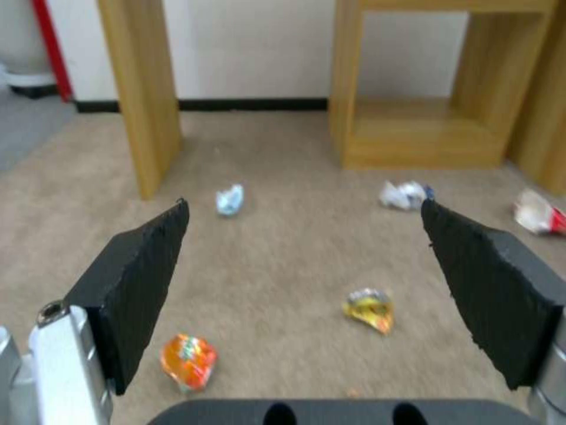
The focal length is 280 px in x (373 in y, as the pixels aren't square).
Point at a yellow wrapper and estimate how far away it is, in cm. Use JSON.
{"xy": [371, 308], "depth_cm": 57.1}
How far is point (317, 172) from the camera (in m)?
1.000
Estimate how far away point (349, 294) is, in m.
0.632
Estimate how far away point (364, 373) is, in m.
0.510
